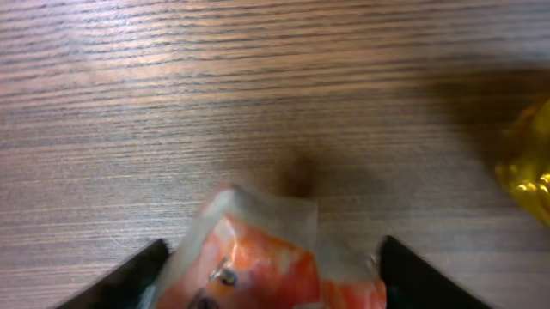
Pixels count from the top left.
Query: Work out how far pixel [358, 227] is from the camera's viewpoint.
Result: 5.1 in
Query: Work out how far pixel [202, 147] is from the camera's viewpoint.
Result: 4.7 in
Query: Work out how far pixel [389, 149] is from the camera's viewpoint.
Result: 4.6 in
Query: Work out how far pixel [522, 65] is from the camera's viewpoint.
Result: 4.0 in
Query: Work out how far pixel [25, 174] is from the camera's viewpoint.
Result: 5.1 in
Query: Work out how far pixel [203, 43] is from the camera's viewpoint.
Result: 4.1 in
Query: Camera distance of pixel [366, 242]?
Result: 5.2 in
